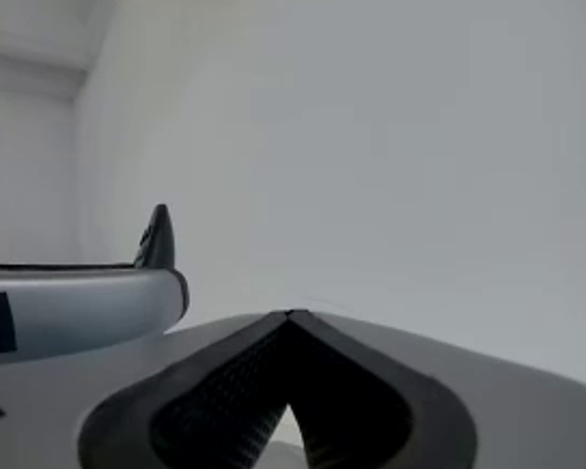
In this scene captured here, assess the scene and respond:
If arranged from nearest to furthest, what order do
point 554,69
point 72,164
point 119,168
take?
point 554,69 < point 119,168 < point 72,164

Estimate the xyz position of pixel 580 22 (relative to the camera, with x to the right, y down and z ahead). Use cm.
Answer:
(33.0, -21.7, 24.2)

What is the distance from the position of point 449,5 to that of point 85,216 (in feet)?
5.330

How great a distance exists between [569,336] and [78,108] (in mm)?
2061

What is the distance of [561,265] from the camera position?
311mm

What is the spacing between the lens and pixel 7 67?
1.167 m

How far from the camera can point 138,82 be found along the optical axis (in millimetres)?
947

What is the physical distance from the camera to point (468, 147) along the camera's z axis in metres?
0.359

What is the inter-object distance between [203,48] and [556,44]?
28.37 inches

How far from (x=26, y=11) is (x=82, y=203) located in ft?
3.951

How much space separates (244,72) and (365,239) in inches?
16.40

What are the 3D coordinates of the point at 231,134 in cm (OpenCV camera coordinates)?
(-12.9, -20.5, 64.3)

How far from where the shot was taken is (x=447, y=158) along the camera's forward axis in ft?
1.243

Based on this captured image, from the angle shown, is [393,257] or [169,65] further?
[169,65]

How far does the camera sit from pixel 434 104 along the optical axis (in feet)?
1.236

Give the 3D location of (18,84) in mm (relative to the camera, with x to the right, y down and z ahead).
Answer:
(-1512, -732, 1319)

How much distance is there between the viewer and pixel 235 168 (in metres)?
0.643

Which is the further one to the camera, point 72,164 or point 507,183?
point 72,164

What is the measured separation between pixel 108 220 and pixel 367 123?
110.1 centimetres

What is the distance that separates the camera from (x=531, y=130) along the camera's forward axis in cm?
30.9

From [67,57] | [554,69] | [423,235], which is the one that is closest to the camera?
[554,69]

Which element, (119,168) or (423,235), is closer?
(423,235)

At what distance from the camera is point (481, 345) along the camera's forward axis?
379mm
